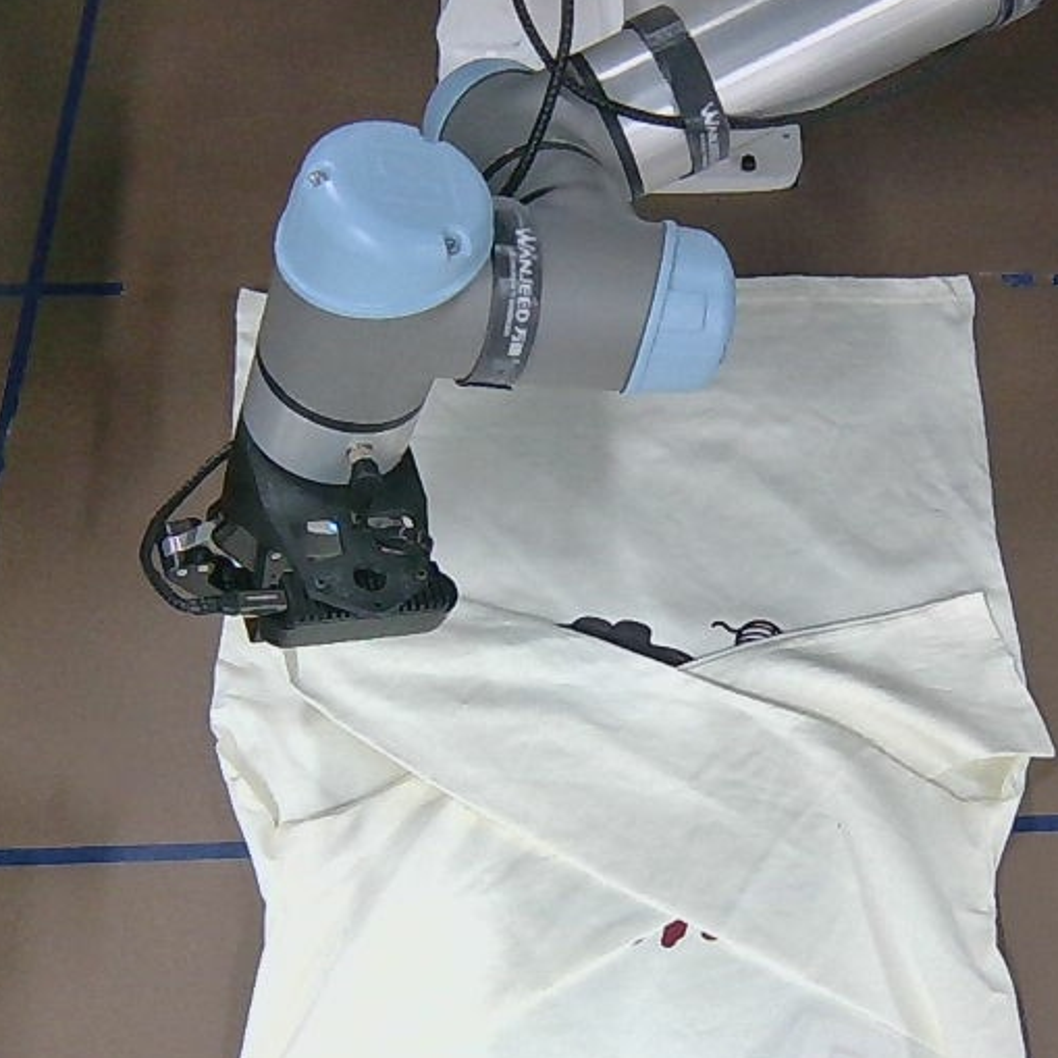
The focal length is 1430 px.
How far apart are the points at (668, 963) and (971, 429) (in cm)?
41.0
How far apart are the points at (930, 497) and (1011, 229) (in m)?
0.236
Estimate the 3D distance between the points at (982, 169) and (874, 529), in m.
0.326
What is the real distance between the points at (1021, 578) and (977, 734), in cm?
12.7
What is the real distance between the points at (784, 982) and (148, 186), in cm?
70.9
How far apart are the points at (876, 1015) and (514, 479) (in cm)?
40.3
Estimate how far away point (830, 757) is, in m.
0.844
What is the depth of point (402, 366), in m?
0.586
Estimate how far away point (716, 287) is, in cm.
62.8
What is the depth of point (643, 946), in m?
0.805
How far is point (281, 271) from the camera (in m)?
0.570
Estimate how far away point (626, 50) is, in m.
0.690
